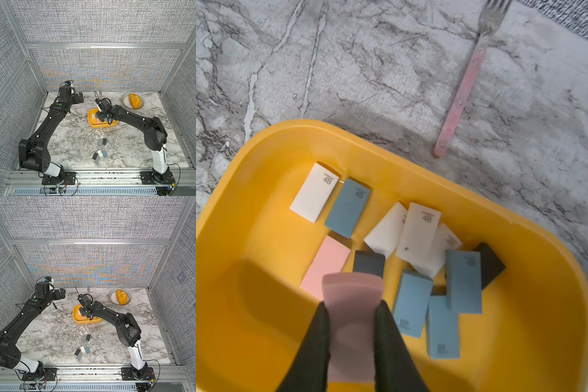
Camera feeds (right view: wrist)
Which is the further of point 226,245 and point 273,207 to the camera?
point 273,207

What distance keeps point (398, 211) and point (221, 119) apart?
18.9cm

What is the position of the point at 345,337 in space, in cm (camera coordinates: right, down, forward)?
(-1.8, 5.0, 8.2)

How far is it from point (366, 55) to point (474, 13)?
141mm

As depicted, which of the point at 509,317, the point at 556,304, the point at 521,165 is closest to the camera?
the point at 556,304

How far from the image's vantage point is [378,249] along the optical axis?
0.189 metres

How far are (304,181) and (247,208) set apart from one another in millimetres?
53

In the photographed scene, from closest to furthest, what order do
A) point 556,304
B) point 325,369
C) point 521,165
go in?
point 325,369
point 556,304
point 521,165

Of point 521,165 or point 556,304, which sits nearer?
point 556,304

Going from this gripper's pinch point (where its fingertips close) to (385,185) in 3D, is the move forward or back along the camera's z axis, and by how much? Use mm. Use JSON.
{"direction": "forward", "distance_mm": 89}

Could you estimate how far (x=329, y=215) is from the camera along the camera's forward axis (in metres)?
0.181

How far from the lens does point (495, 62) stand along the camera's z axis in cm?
26.6

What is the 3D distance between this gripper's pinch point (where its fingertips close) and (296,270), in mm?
107

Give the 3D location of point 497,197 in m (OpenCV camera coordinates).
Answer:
(0.100, 0.001, 0.237)

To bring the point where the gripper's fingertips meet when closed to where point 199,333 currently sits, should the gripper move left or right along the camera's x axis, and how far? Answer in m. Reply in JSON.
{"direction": "left", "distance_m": 0.102}

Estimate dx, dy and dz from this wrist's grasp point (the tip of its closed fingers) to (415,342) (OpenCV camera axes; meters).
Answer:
(0.035, 0.066, 0.099)

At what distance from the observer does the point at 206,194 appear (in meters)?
0.174

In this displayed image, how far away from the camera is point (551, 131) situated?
264 mm

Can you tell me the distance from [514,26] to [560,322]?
0.935ft

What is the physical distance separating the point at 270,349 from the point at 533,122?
318 millimetres

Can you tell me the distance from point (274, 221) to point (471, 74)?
0.787 ft

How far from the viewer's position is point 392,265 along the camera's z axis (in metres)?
0.195

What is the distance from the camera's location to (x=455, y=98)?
0.237m

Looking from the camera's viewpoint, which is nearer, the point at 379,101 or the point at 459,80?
the point at 379,101

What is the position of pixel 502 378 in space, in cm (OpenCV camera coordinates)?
(8.1, 12.9, 18.7)

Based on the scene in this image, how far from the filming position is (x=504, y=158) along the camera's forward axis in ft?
0.807

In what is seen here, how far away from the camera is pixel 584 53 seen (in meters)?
0.294
